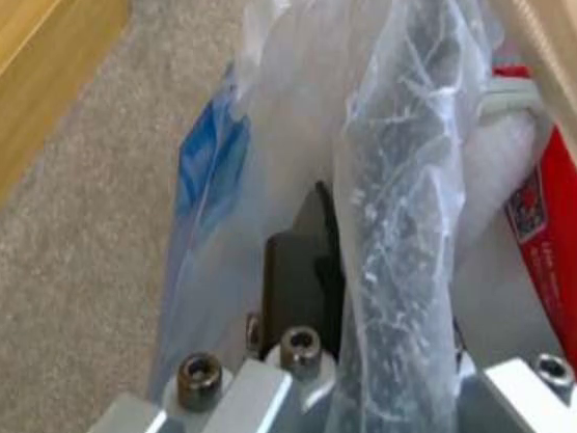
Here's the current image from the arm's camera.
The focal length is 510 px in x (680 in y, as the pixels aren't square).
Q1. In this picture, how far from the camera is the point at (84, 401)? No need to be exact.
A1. Around 0.40 m

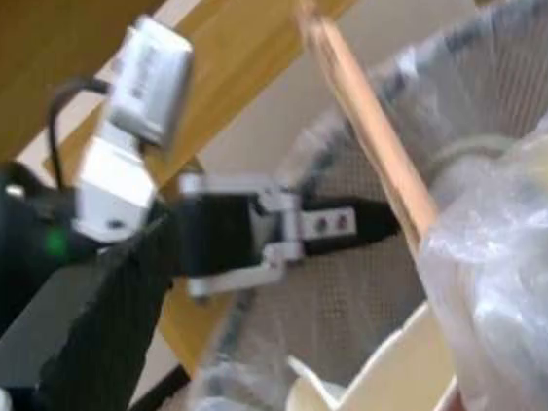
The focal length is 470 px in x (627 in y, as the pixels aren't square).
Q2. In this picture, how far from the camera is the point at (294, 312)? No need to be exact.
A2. Around 0.22 m

